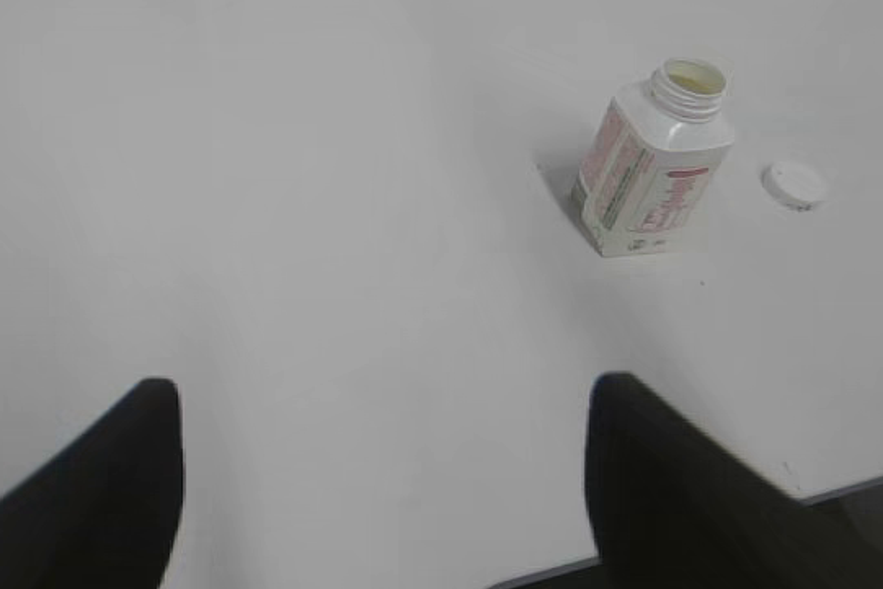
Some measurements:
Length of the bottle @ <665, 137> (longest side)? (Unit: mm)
roughly 104 millimeters
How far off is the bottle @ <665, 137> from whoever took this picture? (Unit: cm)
roughly 36.5 centimeters
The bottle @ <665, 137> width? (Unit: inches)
roughly 2.2 inches
